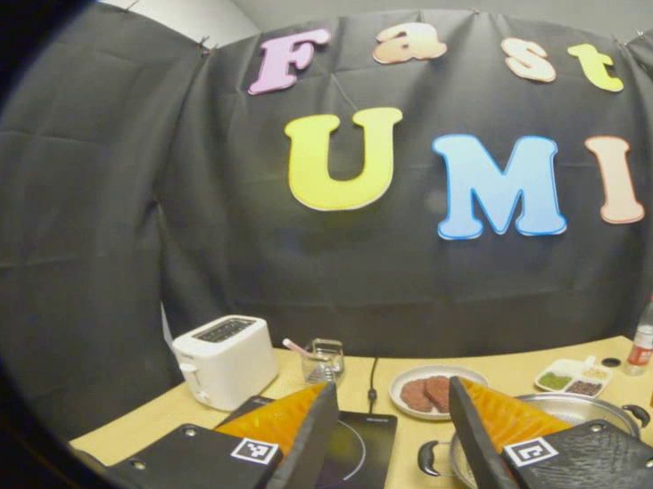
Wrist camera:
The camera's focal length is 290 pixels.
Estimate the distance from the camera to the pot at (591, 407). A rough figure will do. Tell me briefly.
The scene depth at the pot at (591, 407) is 236 mm.
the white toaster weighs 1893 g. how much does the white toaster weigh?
the white toaster weighs 1893 g.
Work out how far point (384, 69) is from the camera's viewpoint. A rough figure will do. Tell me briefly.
From the lens, point (384, 69) is about 767 mm away.
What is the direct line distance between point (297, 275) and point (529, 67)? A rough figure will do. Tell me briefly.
The estimated distance from point (529, 67) to point (297, 275) is 1117 mm.
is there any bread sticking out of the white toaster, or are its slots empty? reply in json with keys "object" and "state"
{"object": "white toaster", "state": "no bread sticking out"}
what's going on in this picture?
a two-fingered gripper reaches over a wooden table set with kitchen things and food, in front of a black curtain with big colourful letters on it.
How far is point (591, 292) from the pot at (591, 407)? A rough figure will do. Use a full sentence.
The distance from point (591, 292) to the pot at (591, 407) is 501 mm.
